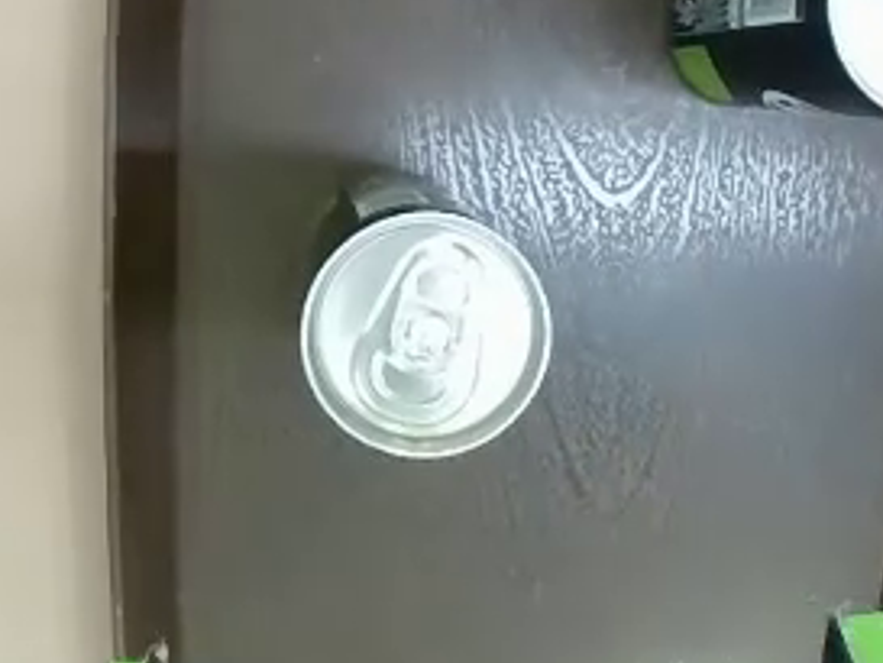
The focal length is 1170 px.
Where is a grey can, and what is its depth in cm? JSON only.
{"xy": [428, 325], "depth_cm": 24.2}
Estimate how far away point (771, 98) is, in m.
0.31
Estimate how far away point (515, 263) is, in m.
0.24
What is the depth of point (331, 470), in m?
0.37
